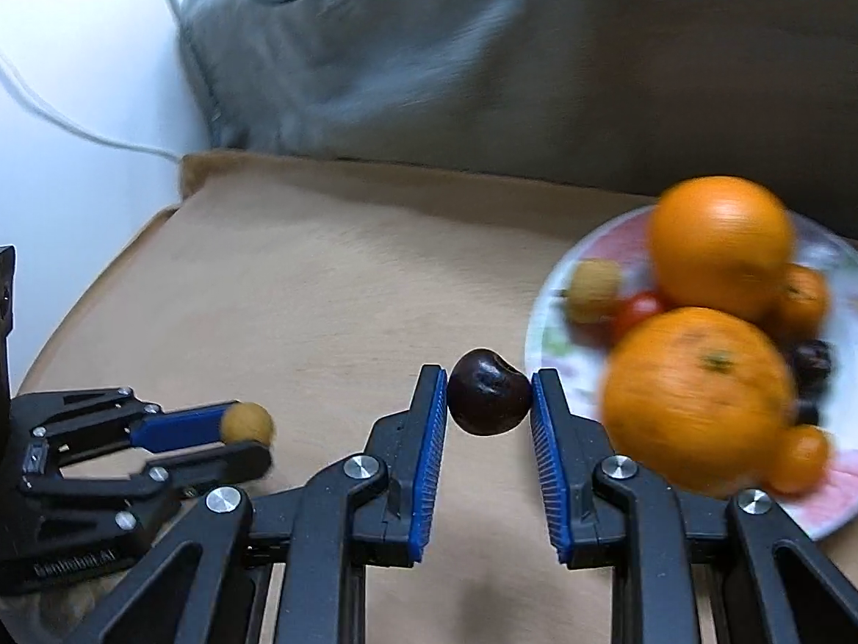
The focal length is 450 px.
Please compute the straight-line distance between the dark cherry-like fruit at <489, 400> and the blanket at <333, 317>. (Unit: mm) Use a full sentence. Between the dark cherry-like fruit at <489, 400> and the blanket at <333, 317>, the distance is 177 millimeters.
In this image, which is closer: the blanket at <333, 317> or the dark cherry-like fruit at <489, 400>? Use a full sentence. Of the two, the blanket at <333, 317> and the dark cherry-like fruit at <489, 400>, the one nearest the camera is the dark cherry-like fruit.
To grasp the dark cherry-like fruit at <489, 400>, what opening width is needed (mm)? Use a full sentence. To grasp the dark cherry-like fruit at <489, 400>, the gripper must open about 23 millimeters.
